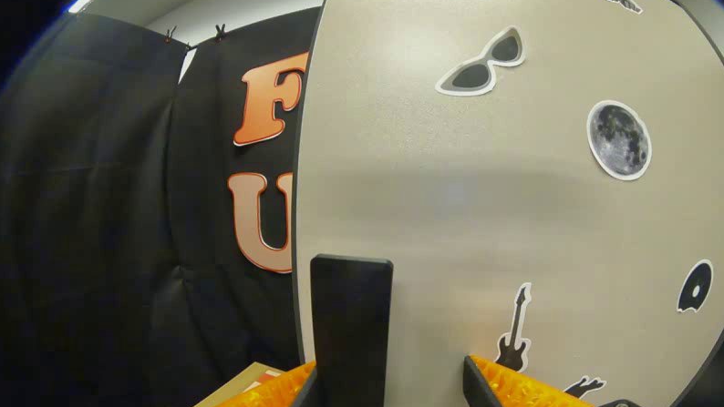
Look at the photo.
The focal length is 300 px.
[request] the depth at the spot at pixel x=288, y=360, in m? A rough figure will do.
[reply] 0.79 meters.
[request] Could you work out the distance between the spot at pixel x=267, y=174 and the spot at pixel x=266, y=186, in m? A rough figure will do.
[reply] 0.04 meters.
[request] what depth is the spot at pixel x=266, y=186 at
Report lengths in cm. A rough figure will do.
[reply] 77 centimeters.
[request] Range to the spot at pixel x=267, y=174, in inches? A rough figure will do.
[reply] 30 inches.
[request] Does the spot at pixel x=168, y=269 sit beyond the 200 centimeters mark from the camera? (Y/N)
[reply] N.
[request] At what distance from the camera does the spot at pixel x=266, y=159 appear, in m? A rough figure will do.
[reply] 0.77 meters.
